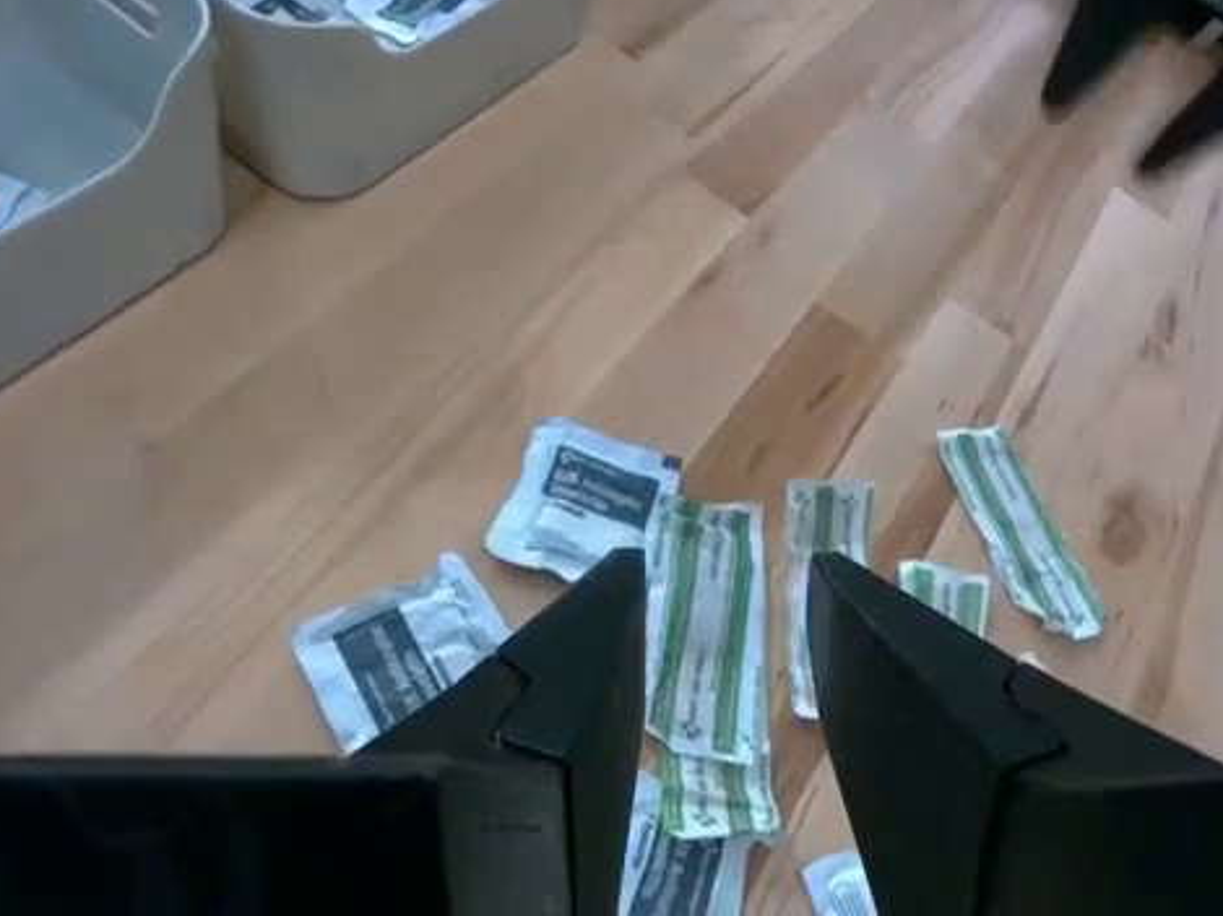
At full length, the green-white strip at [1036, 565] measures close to 8.7 cm.
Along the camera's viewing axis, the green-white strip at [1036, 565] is 31.3 cm out.
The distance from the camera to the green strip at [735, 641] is 26.7 cm.
